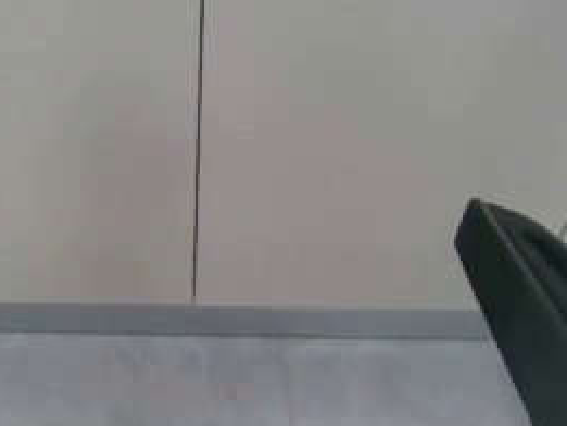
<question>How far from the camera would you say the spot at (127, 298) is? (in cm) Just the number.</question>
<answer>86.7</answer>
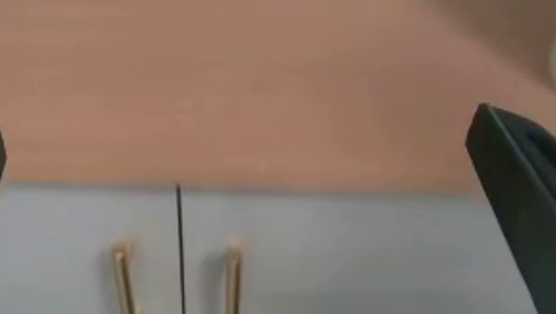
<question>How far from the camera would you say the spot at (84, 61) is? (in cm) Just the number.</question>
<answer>47.2</answer>
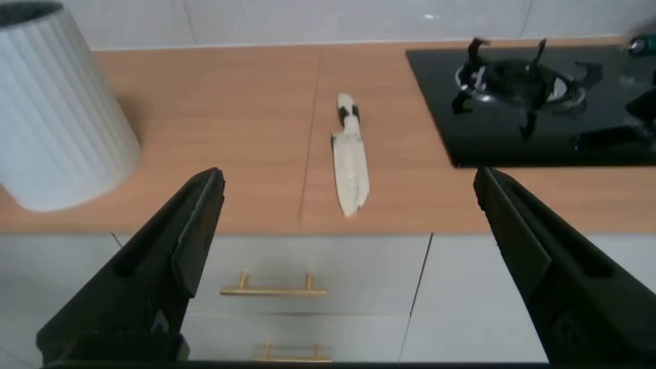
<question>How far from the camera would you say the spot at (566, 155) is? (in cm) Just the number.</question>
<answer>41.7</answer>
